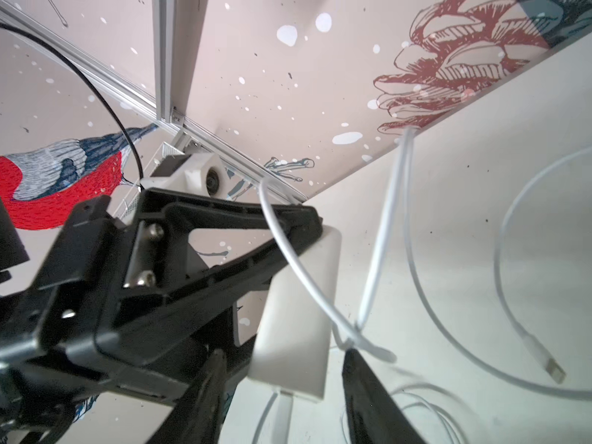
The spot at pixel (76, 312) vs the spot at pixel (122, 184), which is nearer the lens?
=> The spot at pixel (76, 312)
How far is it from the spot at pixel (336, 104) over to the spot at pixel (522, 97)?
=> 26.1 centimetres
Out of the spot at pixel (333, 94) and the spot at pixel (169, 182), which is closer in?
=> The spot at pixel (169, 182)
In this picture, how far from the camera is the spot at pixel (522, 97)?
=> 26.6 centimetres
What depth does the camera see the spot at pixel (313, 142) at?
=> 55.2 centimetres
